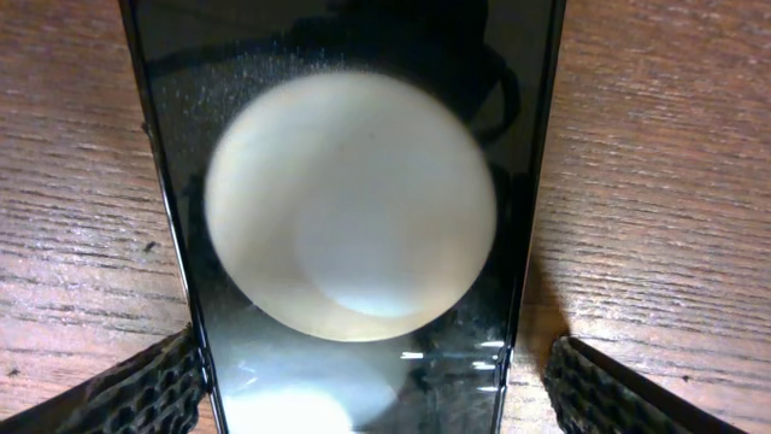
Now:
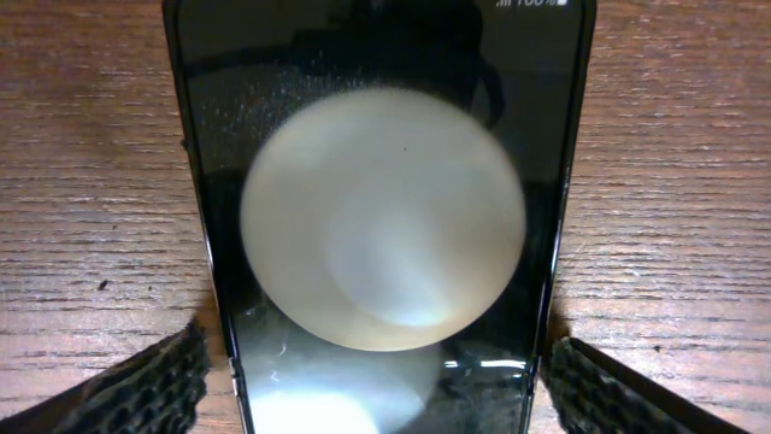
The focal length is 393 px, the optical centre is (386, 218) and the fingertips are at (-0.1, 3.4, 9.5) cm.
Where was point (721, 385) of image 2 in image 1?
[735, 419]
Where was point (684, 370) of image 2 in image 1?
[705, 402]
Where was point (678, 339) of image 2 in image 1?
[706, 372]
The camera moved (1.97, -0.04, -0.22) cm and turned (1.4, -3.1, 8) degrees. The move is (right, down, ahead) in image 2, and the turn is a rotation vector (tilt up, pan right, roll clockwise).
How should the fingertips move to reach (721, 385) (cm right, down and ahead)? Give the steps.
Same point in image 1: (735, 419)
Lens distortion: small
With the camera's turn undone = (735, 419) rotated by (-1.4, 3.1, -8) degrees = (807, 387)
Shift in x = 807 - 721 = 86 px
Pixels from centre = 807 - 386 = 421 px
Depth = (focal length * move right - pixels from centre * move ahead) / shift = (393 * 1.97 - 421 * (-0.22)) / 86 = (774.21 - (-92.62)) / 86 = 866.83 / 86 = 10.1 cm
Right of the camera = (x - centre x) * depth / focal length = (721 - 386) * 10.1 / 393 = 8.6 cm
Down from the camera = (y - centre y) * depth / focal length = (385 - 218) * 10.1 / 393 = 4.3 cm
From the fingertips = (right, down, depth) - fingertips = (8.6, 4.3, 10.1) - (-0.1, 3.4, 9.5) = (8.7, 0.9, 0.6) cm
If I closed now, would that point be between the fingertips? no
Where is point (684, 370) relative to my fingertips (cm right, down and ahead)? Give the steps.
Same point in image 1: (705, 402)
Lens distortion: small
With the camera's turn undone = (705, 402) rotated by (-1.4, 3.1, -8) degrees = (771, 373)
Shift in x = 771 - 684 = 87 px
Pixels from centre = 771 - 386 = 385 px
Depth = (focal length * move right - pixels from centre * move ahead) / shift = (393 * 1.97 - 385 * (-0.22)) / 87 = (774.21 - (-84.7)) / 87 = 858.91 / 87 = 9.9 cm
Right of the camera = (x - centre x) * depth / focal length = (684 - 386) * 9.9 / 393 = 7.5 cm
Down from the camera = (y - centre y) * depth / focal length = (370 - 218) * 9.9 / 393 = 3.8 cm
From the fingertips = (right, down, depth) - fingertips = (7.5, 3.8, 9.9) - (-0.1, 3.4, 9.5) = (7.6, 0.4, 0.4) cm
If I closed now, would that point be between the fingertips? no
